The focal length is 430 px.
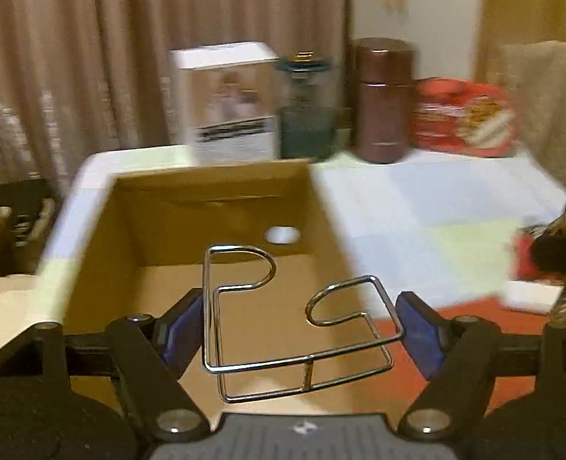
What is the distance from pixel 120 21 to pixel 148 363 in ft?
4.77

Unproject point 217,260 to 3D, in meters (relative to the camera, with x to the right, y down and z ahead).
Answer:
(-0.077, 0.037, 0.501)

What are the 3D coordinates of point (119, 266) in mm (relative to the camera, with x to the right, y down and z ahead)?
(-171, 40, 422)

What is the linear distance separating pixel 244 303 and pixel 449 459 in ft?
1.35

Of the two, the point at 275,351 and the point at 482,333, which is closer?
the point at 482,333

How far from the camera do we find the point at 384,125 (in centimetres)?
66.1

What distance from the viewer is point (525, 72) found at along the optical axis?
713mm

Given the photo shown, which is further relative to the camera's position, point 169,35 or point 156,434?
point 169,35

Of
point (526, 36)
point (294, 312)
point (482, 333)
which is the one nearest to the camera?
point (482, 333)

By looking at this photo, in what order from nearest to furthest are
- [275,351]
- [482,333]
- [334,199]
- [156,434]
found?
[156,434], [482,333], [275,351], [334,199]

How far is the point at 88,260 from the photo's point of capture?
0.34 m

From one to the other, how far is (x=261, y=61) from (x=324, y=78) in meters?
0.11

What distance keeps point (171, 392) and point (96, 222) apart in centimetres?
33.5

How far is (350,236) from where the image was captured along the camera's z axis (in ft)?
1.79

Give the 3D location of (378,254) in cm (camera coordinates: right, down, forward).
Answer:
(11.8, 3.1, 51.6)

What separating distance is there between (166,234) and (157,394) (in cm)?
41.9

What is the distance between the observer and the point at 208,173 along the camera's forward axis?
0.43 metres

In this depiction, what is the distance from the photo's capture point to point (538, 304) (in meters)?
0.41

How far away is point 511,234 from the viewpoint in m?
0.53

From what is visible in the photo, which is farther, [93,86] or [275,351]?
[93,86]

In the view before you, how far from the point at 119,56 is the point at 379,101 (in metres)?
1.06

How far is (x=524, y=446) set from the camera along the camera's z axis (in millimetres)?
50

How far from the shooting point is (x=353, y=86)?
65.6cm
